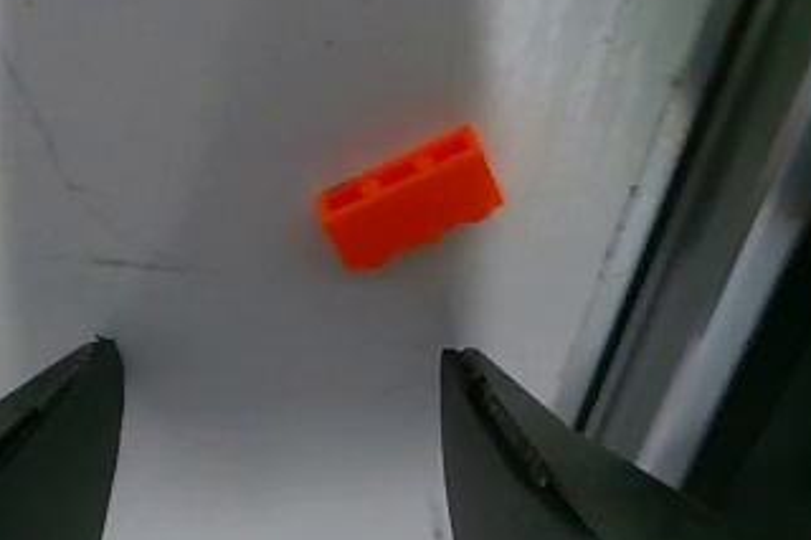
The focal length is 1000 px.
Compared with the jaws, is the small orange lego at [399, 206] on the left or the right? right
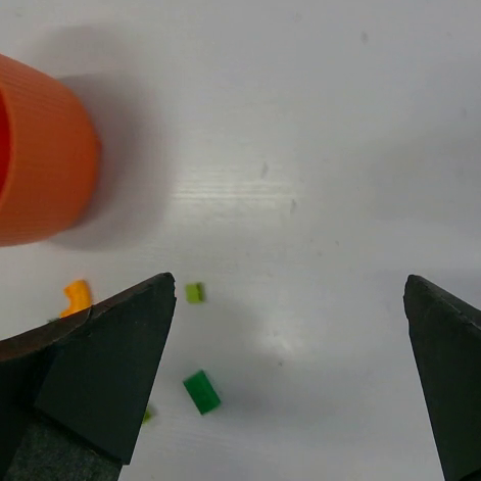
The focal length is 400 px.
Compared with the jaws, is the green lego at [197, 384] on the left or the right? left
